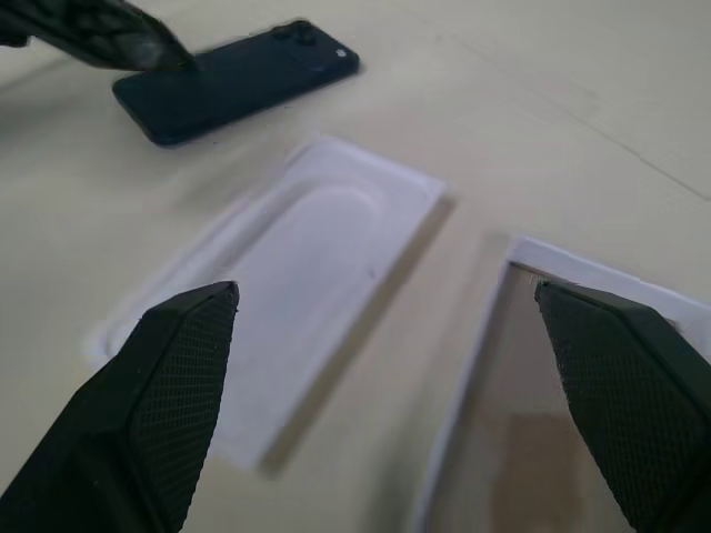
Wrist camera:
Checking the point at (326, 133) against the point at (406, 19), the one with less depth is the point at (326, 133).
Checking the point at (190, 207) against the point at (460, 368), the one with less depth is the point at (460, 368).
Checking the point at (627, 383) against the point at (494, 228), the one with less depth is the point at (627, 383).
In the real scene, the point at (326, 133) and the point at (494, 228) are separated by 5 inches, point to point.
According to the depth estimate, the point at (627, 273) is 8 inches from the camera.
